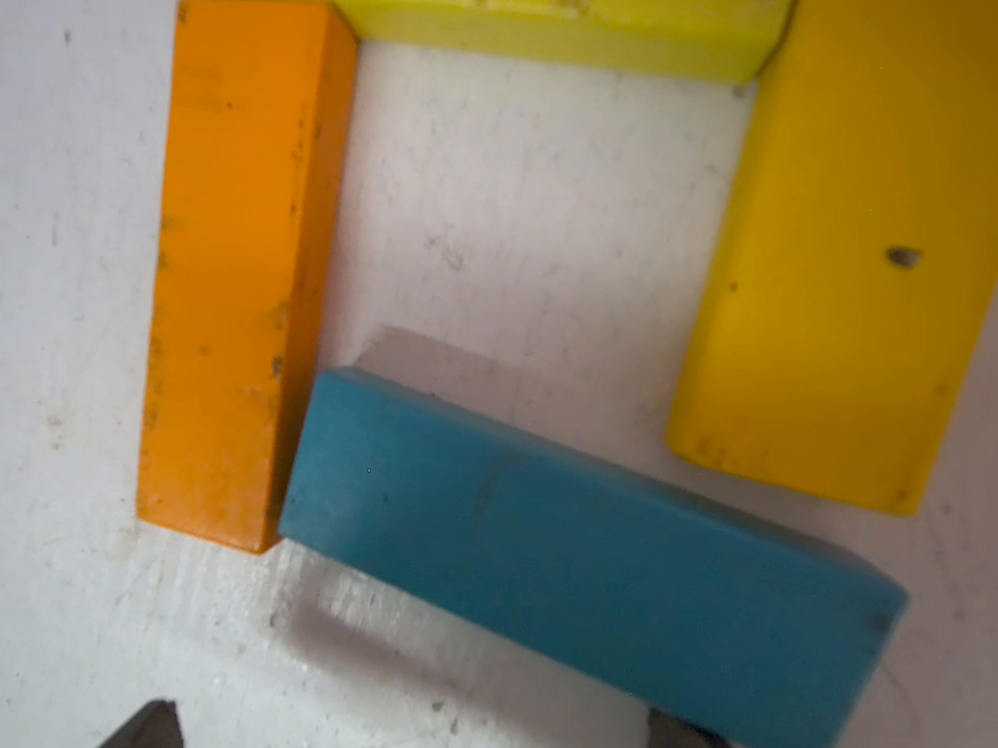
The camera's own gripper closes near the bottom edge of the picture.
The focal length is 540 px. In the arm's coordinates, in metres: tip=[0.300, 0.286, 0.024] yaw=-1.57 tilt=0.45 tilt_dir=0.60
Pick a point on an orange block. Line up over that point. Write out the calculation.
Orange block: at (264, 56)
Spot straight below the gripper: (449, 683)
Offset right in the image ≈ -0.028 m
Offset up in the image ≈ 0.106 m
Image right, in the arm's axes = (cos(yaw), sin(yaw)) = (cos(-1.57), sin(-1.57)) = (0.001, -1.000)
Image up, in the arm's axes = (-sin(yaw), cos(yaw)) = (1.000, 0.001)
Move = offset right · image right + offset up · image up = -0.028 · (0.001, -1.000) + 0.106 · (1.000, 0.001) = (0.106, 0.028) m
Goal = tip + move = (0.300, 0.286) + (0.106, 0.028) = (0.406, 0.314) m
Distance to move = √(0.106² + 0.028²) = 0.110 m
Lined up before moving (within 0.02 m)? 0.110 ≥ 0.02, so no
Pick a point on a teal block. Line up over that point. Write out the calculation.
Teal block: at (737, 621)
Spot straight below the gripper: (449, 683)
Offset right in the image ≈ 0.047 m
Offset up in the image ≈ 0.025 m
Image right, in the arm's axes = (cos(yaw), sin(yaw)) = (cos(-1.57), sin(-1.57)) = (0.001, -1.000)
Image up, in the arm's axes = (-sin(yaw), cos(yaw)) = (1.000, 0.001)
Move = offset right · image right + offset up · image up = 0.047 · (0.001, -1.000) + 0.025 · (1.000, 0.001) = (0.025, -0.047) m
Goal = tip + move = (0.300, 0.286) + (0.025, -0.047) = (0.325, 0.239) m
Distance to move = √(0.025² + (-0.047)²) = 0.053 m
Lined up before moving (within 0.02 m)? 0.053 ≥ 0.02, so no
